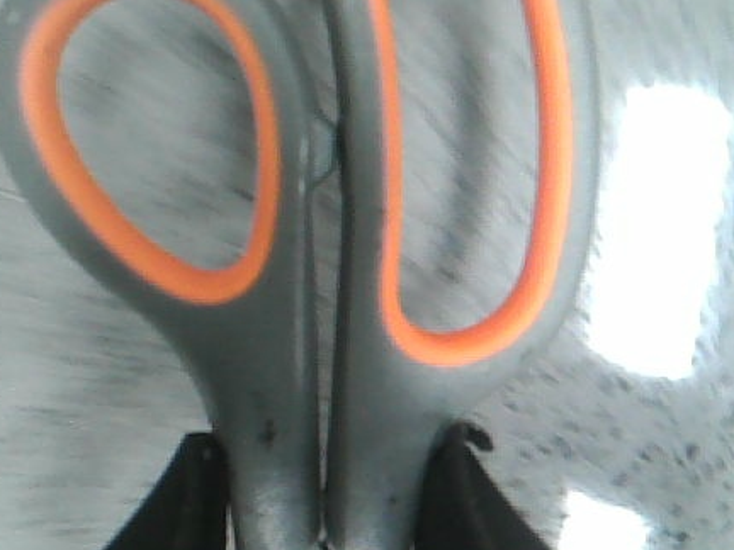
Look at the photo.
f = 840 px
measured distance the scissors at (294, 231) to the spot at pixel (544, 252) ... 3.3 centimetres
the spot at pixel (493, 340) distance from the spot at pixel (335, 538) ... 3.4 centimetres
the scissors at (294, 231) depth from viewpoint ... 10.4 centimetres
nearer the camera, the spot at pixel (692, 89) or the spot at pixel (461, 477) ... the spot at pixel (461, 477)
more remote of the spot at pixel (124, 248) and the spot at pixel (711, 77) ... the spot at pixel (711, 77)
